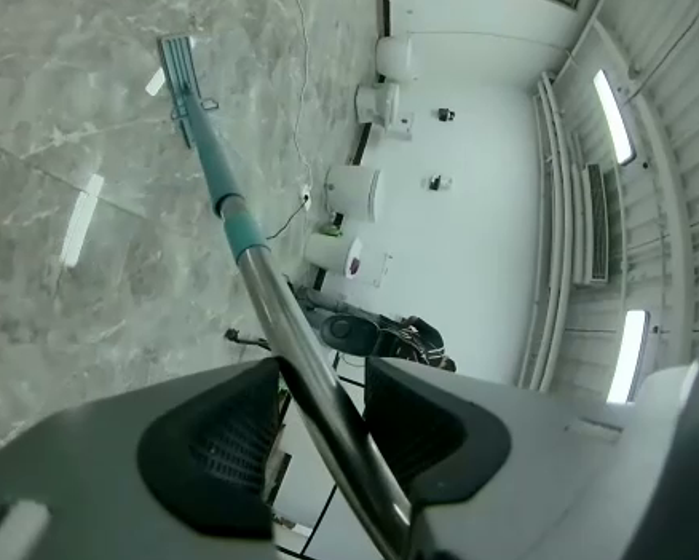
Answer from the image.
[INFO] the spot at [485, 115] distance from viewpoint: 9.0 ft
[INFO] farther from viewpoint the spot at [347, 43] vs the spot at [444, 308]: the spot at [444, 308]
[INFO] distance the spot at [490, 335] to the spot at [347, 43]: 10.5 ft
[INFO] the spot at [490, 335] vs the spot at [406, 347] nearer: the spot at [406, 347]
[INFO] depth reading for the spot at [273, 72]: 2.7 ft
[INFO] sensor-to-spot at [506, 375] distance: 8.1 ft
